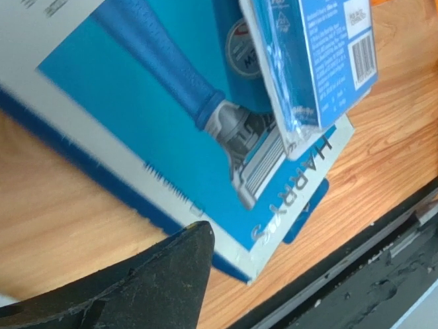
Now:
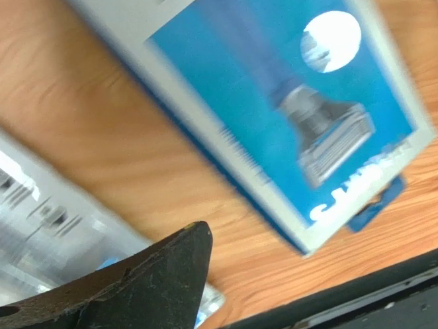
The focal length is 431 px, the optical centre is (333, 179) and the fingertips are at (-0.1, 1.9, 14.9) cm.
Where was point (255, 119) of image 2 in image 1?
[178, 147]
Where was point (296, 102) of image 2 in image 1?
[220, 121]
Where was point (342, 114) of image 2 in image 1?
[267, 125]
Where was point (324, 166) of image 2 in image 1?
[256, 184]
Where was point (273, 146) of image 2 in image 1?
[202, 174]
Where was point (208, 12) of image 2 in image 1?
[110, 26]
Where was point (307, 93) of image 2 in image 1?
[230, 109]
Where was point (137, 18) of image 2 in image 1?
[19, 39]
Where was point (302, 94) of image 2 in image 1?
[224, 111]
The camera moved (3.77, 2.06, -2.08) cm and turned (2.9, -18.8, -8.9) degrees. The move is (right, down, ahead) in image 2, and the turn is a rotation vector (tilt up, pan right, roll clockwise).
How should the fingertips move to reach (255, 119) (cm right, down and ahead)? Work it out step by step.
Same point in image 1: (178, 147)
Lens distortion: small
Corrected for the turn = (178, 147) rotated by (-2.9, 18.8, 8.9) degrees = (330, 159)
Shift in x = 330 − 255 = 75 px
Pixels from centre = 330 − 333 = -3 px
Depth = (focal length × move right − pixels from centre × move ahead) / shift = (431 × 3.77 − (-3) × (-2.08)) / 75 = (1624.87 − 6.24) / 75 = 1618.63 / 75 = 21.6 cm
Right of the camera = (x − centre x) × depth / focal length = (255 − 333) × 21.6 / 431 = -3.9 cm
Down from the camera = (y − centre y) × depth / focal length = (119 − 179) × 21.6 / 431 = -3.0 cm
From the fingertips = (right, down, depth) − fingertips = (-3.9, -3.0, 21.6) − (-0.1, 1.9, 14.9) = (-3.8, -4.9, 6.7) cm
Between the fingers? no
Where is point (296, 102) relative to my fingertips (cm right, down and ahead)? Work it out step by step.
Same point in image 1: (220, 121)
Lens distortion: small
Corrected for the turn = (220, 121) rotated by (-2.9, 18.8, 8.9) degrees = (372, 139)
Shift in x = 372 − 296 = 76 px
Pixels from centre = 372 − 333 = 39 px
Depth = (focal length × move right − pixels from centre × move ahead) / shift = (431 × 3.77 − 39 × (-2.08)) / 76 = (1624.87 − (-81.12)) / 76 = 1705.99 / 76 = 22.4 cm
Right of the camera = (x − centre x) × depth / focal length = (296 − 333) × 22.4 / 431 = -1.9 cm
Down from the camera = (y − centre y) × depth / focal length = (102 − 179) × 22.4 / 431 = -4.0 cm
From the fingertips = (right, down, depth) − fingertips = (-1.9, -4.0, 22.4) − (-0.1, 1.9, 14.9) = (-1.8, -5.9, 7.5) cm
Between the fingers? no
